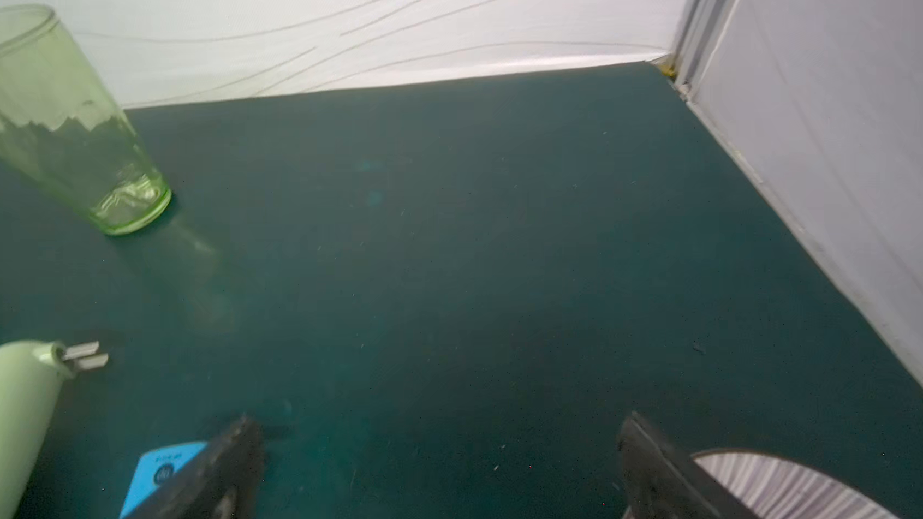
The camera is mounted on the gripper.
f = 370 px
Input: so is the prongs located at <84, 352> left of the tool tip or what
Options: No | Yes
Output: Yes
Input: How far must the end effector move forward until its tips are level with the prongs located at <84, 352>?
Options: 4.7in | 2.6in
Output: 4.7in
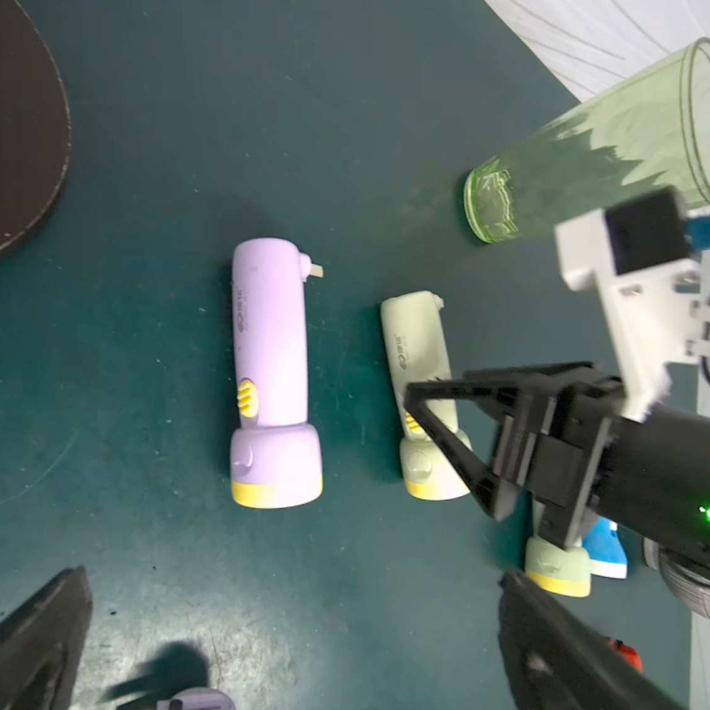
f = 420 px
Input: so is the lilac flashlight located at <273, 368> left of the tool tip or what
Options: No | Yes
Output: Yes
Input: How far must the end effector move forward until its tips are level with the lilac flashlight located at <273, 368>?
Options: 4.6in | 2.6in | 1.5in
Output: 4.6in
